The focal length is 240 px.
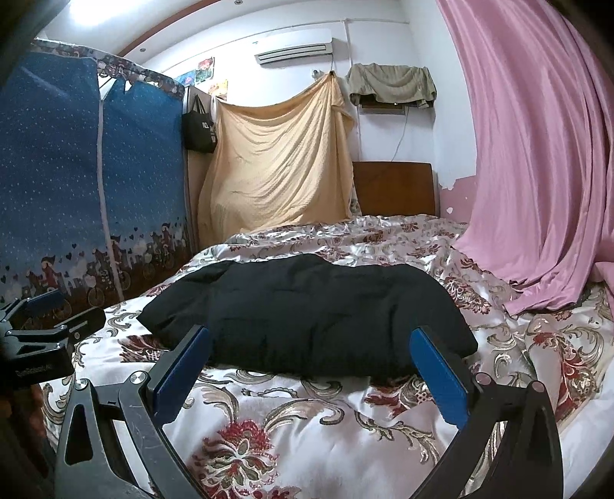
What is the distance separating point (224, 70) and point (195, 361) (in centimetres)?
294.6

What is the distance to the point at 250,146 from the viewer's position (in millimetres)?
1755

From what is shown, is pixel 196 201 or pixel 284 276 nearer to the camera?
pixel 284 276

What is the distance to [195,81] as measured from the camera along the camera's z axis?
1959 mm

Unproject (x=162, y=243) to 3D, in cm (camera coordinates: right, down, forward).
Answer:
(-83.1, -9.3, 117.0)

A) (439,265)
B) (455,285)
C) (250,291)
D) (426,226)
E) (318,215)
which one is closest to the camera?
(250,291)

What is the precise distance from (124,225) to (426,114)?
2.441 metres

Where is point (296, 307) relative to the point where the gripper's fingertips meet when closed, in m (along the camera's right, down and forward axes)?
(-0.018, 0.029, 0.189)

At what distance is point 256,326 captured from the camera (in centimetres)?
30.4

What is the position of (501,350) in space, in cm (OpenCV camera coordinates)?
(26.6, 12.5, 22.5)

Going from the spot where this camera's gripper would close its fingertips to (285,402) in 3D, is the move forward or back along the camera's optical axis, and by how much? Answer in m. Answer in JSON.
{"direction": "forward", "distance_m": 0.057}

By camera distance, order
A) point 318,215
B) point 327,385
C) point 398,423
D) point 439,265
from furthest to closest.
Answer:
point 318,215 > point 439,265 > point 327,385 > point 398,423

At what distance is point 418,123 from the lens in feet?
5.677

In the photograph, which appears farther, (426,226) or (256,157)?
(256,157)

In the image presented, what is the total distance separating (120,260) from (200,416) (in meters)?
1.076

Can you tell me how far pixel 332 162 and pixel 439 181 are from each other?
38.82 inches

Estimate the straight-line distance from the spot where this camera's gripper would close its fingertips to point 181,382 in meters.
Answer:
0.076

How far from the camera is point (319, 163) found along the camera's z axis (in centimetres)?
168.7

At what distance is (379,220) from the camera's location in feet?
5.500

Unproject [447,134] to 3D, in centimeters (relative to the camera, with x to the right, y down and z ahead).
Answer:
(111.5, -100.4, 145.9)

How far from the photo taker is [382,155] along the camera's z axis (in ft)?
6.171

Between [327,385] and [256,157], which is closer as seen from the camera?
[327,385]

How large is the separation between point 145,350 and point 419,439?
378 millimetres

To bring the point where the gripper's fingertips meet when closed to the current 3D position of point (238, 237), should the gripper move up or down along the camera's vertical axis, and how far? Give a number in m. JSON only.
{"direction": "up", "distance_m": 0.137}

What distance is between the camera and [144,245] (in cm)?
102.2

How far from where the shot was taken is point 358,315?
0.996 ft

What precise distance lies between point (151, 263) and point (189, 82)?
239.9 centimetres
